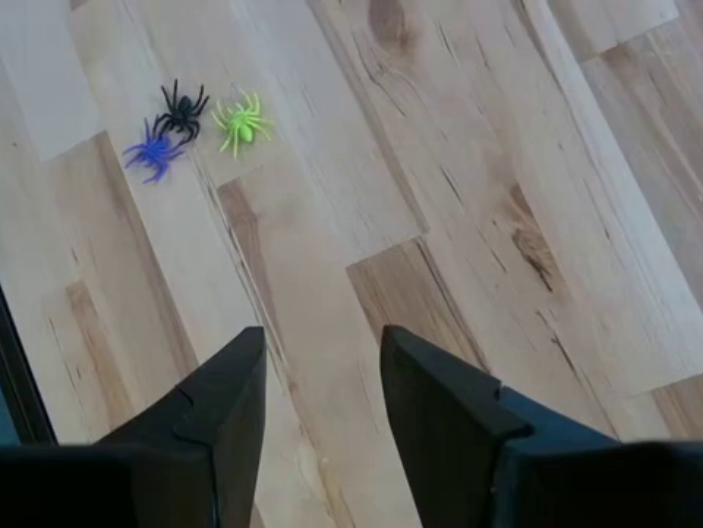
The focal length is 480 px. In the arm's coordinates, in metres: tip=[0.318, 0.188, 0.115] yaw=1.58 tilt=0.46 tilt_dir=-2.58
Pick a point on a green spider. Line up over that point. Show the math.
Green spider: at (240, 119)
Going straight down, the gripper lands at: (370, 309)
Gap right in the image ≈ -0.065 m
Gap up in the image ≈ 0.095 m
Image right, in the arm's axes = (cos(yaw), sin(yaw)) = (cos(1.58), sin(1.58)) = (-0.009, 1.000)
Image up, in the arm's axes = (-sin(yaw), cos(yaw)) = (-1.000, -0.009)
Move = gap right × image right + gap up × image up = -0.065 × (-0.009, 1.000) + 0.095 × (-1.000, -0.009) = (-0.094, -0.066) m
New position = tip + move = (0.318, 0.188) + (-0.094, -0.066) = (0.224, 0.122) m
Length of the move = √((-0.094)² + (-0.066)²) = 0.115 m
Lined up before the move (within 0.02 m)? 0.115 ≥ 0.02, so no
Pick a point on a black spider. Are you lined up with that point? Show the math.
Black spider: at (185, 109)
Going straight down, the gripper lands at: (370, 309)
Gap right in the image ≈ -0.096 m
Gap up in the image ≈ 0.103 m
Image right, in the arm's axes = (cos(yaw), sin(yaw)) = (cos(1.58), sin(1.58)) = (-0.009, 1.000)
Image up, in the arm's axes = (-sin(yaw), cos(yaw)) = (-1.000, -0.009)
Move = gap right × image right + gap up × image up = -0.096 × (-0.009, 1.000) + 0.103 × (-1.000, -0.009) = (-0.102, -0.097) m
New position = tip + move = (0.318, 0.188) + (-0.102, -0.097) = (0.216, 0.091) m
Length of the move = √((-0.102)² + (-0.097)²) = 0.141 m
Lined up (within 0.02 m)? 0.141 ≥ 0.02, so no
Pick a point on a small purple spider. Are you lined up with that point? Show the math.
Small purple spider: at (155, 153)
Going straight down, the gripper lands at: (370, 309)
Gap right in the image ≈ -0.112 m
Gap up in the image ≈ 0.080 m
Image right, in the arm's axes = (cos(yaw), sin(yaw)) = (cos(1.58), sin(1.58)) = (-0.009, 1.000)
Image up, in the arm's axes = (-sin(yaw), cos(yaw)) = (-1.000, -0.009)
Move = gap right × image right + gap up × image up = -0.112 × (-0.009, 1.000) + 0.080 × (-1.000, -0.009) = (-0.079, -0.113) m
New position = tip + move = (0.318, 0.188) + (-0.079, -0.113) = (0.239, 0.075) m
Length of the move = √((-0.079)² + (-0.113)²) = 0.138 m
Lined up (within 0.02 m)? 0.138 ≥ 0.02, so no
